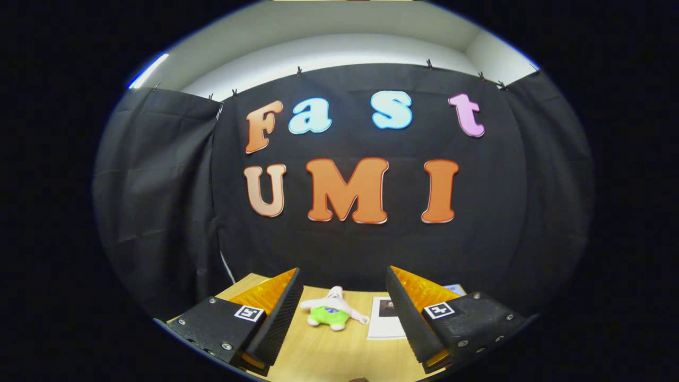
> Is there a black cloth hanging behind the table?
yes, there is
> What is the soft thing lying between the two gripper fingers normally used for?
playing or cuddling
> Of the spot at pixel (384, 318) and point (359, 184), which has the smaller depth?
spot at pixel (384, 318)
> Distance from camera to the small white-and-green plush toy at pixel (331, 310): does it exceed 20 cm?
yes
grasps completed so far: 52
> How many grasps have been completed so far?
52 grasps
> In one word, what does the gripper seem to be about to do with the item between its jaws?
grasping
